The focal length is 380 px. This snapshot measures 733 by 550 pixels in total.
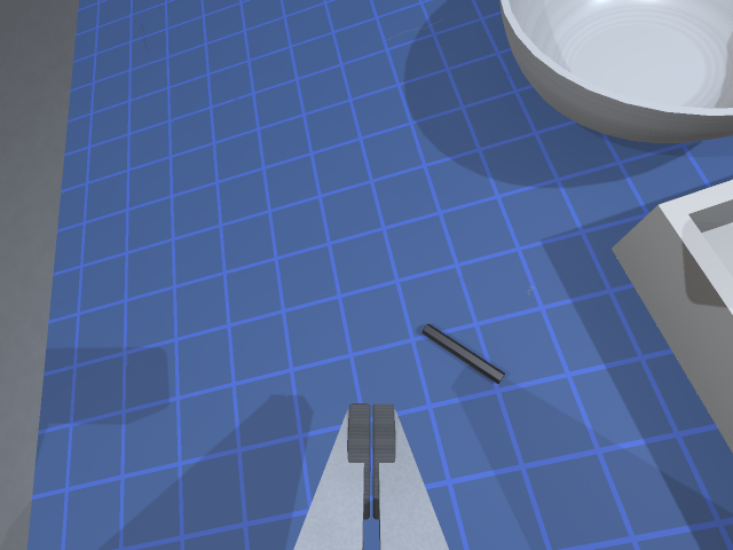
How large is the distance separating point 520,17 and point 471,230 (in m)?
0.110

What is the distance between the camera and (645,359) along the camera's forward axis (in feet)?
0.518

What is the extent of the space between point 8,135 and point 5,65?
0.470 m

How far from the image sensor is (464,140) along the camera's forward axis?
8.18 inches

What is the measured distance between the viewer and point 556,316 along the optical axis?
17.0cm

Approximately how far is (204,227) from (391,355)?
131mm

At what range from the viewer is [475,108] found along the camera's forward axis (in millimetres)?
213

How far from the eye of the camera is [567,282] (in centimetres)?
17.4

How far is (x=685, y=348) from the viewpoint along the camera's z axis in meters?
0.149

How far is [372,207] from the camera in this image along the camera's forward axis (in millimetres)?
204

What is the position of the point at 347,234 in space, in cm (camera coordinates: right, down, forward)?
(-1.0, -2.2, 20.2)

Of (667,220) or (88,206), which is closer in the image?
(667,220)

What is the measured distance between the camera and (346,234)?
0.202 meters

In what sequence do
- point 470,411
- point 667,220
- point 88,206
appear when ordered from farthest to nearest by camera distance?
point 88,206
point 470,411
point 667,220

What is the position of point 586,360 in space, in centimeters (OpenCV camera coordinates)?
(9.4, 3.6, 16.2)

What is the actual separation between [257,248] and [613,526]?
199mm

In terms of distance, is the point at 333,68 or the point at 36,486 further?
the point at 333,68
